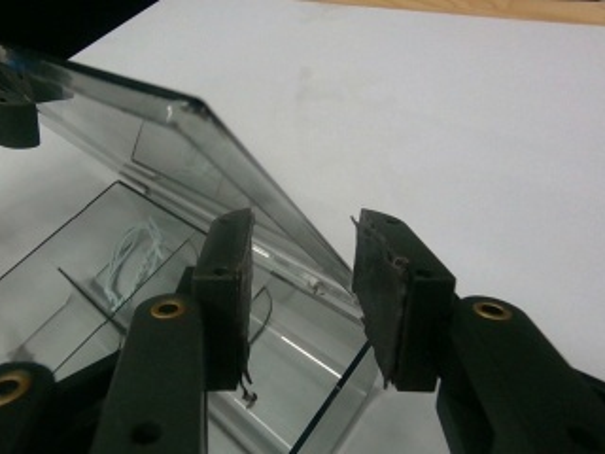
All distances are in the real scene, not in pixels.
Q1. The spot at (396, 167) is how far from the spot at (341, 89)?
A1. 10.5 centimetres.

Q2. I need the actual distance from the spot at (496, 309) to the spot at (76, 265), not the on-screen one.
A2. 24.4 centimetres.

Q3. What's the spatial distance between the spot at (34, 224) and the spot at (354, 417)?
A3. 27.7 centimetres.

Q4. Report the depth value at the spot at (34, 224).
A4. 30.4 centimetres.

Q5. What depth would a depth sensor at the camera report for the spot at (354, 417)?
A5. 17.8 centimetres.

